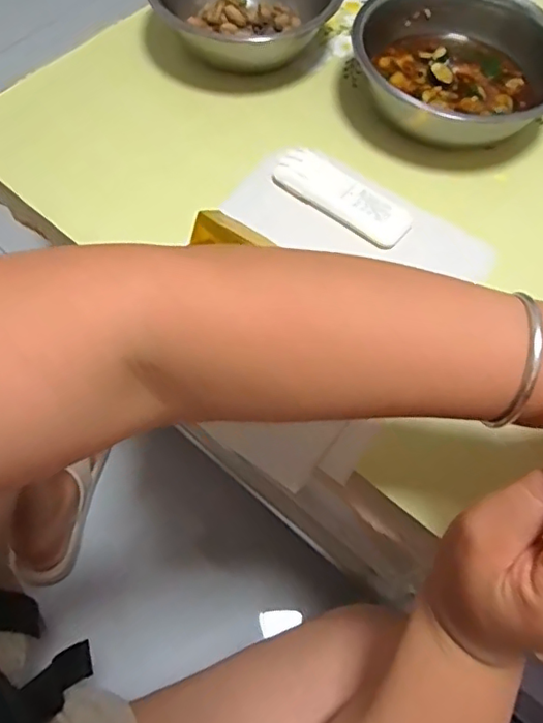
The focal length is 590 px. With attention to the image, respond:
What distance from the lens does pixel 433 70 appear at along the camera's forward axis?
1.838 ft

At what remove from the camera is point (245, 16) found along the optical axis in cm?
61.4

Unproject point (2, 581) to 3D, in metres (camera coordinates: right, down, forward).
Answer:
(-0.238, 0.191, 0.536)

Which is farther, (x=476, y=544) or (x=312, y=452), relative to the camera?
(x=312, y=452)

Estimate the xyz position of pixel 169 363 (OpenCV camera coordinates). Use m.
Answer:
(-0.041, 0.000, 0.234)

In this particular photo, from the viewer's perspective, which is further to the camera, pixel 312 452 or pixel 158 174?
pixel 158 174

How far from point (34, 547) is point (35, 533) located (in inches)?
0.91

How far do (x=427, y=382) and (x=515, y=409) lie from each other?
45 mm

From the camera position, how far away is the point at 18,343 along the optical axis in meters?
0.207

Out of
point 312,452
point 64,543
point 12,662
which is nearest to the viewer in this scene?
point 312,452

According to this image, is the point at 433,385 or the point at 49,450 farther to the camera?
the point at 433,385

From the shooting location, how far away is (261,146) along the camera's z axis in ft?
1.872

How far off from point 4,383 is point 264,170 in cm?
36.5

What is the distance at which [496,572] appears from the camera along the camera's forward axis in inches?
9.48

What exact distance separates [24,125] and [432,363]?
456mm

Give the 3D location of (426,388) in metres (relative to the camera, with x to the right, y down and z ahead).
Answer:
(0.067, 0.010, 0.254)

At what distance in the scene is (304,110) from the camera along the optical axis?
0.567 metres

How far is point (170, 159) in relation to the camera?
56.3 centimetres

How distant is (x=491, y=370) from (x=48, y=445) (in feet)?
0.602

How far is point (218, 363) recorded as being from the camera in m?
0.241

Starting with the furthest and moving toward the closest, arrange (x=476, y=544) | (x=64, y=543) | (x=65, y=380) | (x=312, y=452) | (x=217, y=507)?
(x=217, y=507) > (x=64, y=543) > (x=312, y=452) > (x=476, y=544) > (x=65, y=380)

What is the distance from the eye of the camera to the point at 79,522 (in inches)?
32.55

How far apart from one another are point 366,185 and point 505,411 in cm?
29.1
